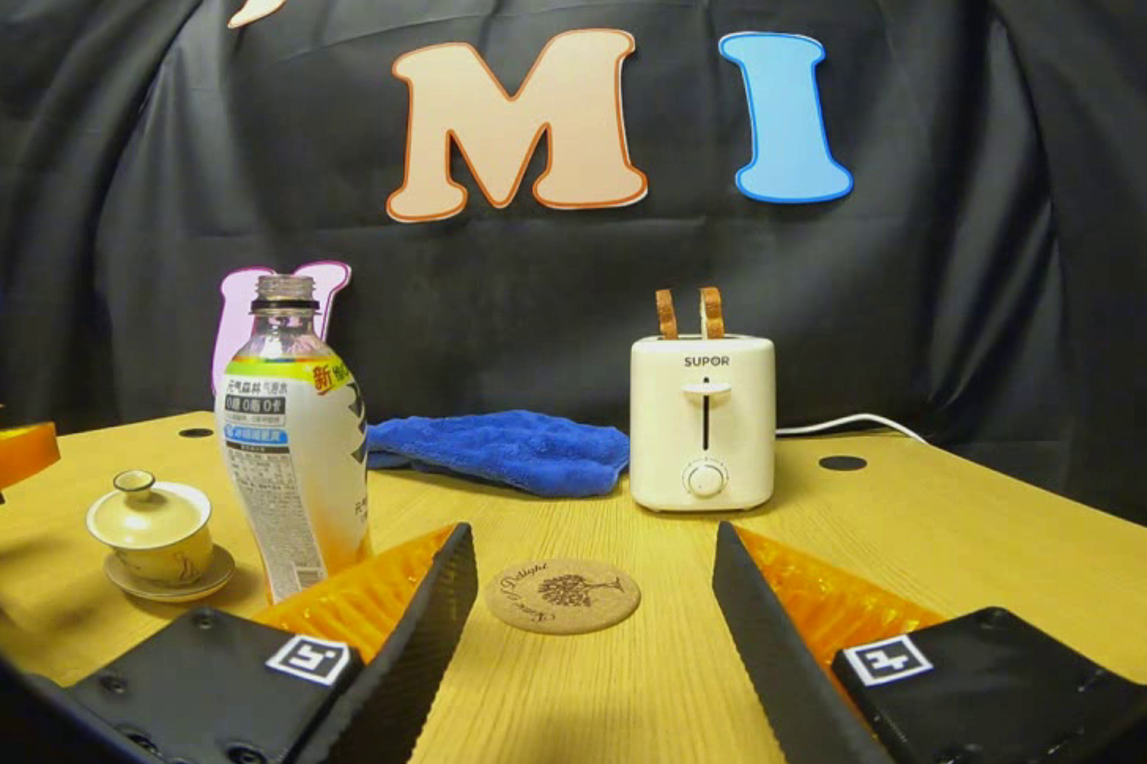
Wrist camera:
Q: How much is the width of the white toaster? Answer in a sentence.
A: My estimate is 13.2 centimeters.
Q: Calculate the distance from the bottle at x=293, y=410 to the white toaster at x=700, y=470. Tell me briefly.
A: Approximately 34.7 centimeters.
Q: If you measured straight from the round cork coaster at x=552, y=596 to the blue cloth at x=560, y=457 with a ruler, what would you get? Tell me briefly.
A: Roughly 24.6 centimeters.
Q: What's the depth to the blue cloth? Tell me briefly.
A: 53.5 centimeters, roughly.
